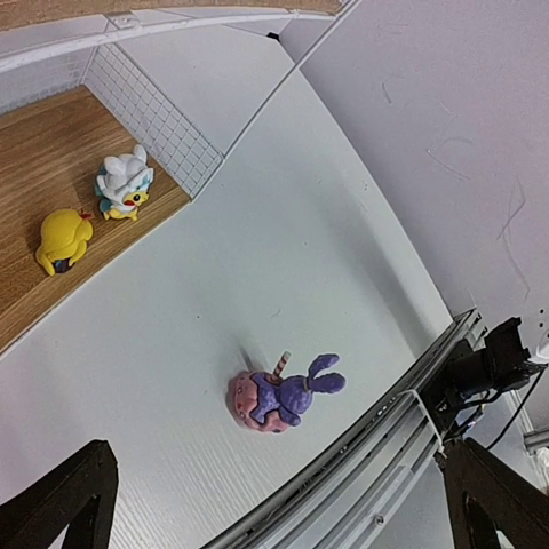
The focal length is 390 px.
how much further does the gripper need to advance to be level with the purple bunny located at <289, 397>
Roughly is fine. Looks like 7 inches.
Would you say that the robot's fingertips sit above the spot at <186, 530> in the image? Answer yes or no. Yes.
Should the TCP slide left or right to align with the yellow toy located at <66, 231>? It's left for the yellow toy located at <66, 231>.
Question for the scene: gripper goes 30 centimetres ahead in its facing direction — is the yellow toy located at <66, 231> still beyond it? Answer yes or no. No.
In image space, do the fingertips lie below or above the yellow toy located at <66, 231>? In the frame, the fingertips are below the yellow toy located at <66, 231>.
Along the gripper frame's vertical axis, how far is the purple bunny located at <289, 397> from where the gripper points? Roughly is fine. Shift 6 inches down.
